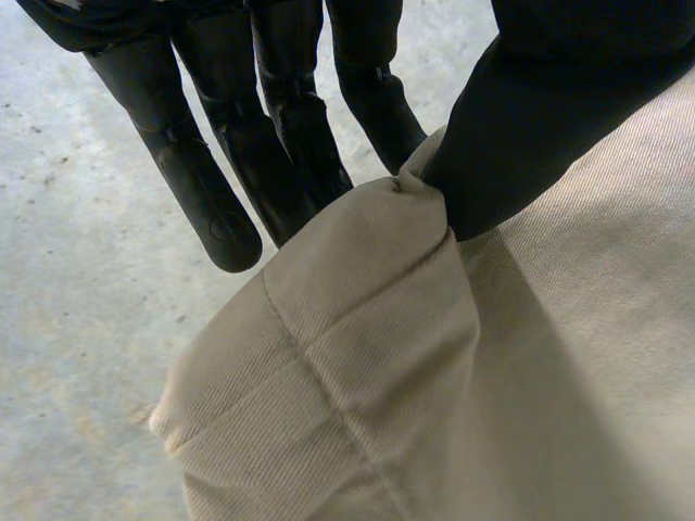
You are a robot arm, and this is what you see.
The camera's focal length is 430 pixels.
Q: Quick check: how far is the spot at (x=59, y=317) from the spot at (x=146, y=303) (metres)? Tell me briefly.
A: Roughly 0.109 metres.
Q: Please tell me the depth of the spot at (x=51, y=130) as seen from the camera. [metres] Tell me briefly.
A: About 0.652 metres from the camera.
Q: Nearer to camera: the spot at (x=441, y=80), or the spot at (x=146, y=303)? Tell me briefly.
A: The spot at (x=146, y=303).
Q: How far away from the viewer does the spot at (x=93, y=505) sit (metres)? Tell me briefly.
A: Its depth is about 0.524 metres.
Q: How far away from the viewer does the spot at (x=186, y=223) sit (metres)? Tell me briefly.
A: Roughly 0.671 metres.
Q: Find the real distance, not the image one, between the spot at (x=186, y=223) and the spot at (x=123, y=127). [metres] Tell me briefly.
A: About 0.194 metres apart.
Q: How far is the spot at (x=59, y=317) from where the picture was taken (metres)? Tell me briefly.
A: About 0.576 metres from the camera.
